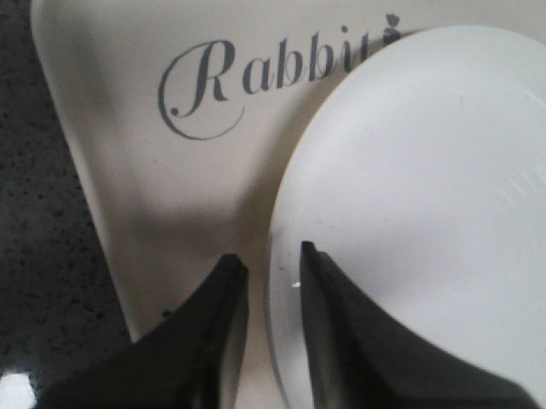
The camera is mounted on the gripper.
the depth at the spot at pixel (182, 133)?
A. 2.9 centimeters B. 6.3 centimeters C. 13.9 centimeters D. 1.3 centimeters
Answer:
C. 13.9 centimeters
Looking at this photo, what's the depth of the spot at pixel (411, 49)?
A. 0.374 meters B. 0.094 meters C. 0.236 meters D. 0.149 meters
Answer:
D. 0.149 meters
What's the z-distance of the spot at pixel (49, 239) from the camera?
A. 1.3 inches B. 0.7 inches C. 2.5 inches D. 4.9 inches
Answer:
D. 4.9 inches
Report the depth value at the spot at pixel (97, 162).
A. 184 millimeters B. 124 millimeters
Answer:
B. 124 millimeters
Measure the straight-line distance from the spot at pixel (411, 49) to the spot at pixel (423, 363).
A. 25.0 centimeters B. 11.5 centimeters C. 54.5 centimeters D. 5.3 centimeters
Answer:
B. 11.5 centimeters
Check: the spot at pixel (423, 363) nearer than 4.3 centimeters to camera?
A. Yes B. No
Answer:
B. No
